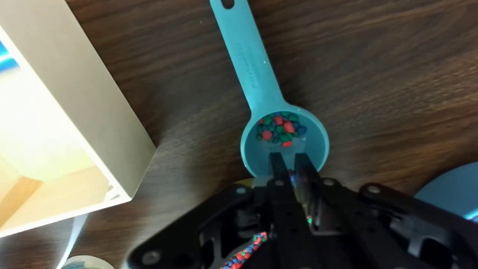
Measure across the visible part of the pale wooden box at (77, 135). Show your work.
Physical size ≈ 12.9 cm
Edge pixels: (77, 21), (77, 215)
Size in pixels = 215 − 21 = 194 px
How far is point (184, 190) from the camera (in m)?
0.257
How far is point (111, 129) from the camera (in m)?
0.181
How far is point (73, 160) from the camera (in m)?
0.237
